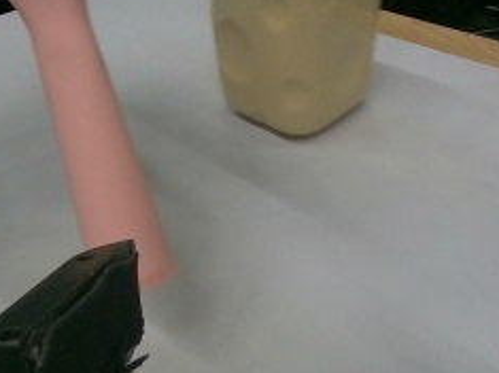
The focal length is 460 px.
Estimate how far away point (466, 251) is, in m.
0.228
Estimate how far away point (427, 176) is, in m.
0.269
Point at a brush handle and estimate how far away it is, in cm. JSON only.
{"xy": [117, 217], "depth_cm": 16.0}
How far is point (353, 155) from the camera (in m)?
0.285
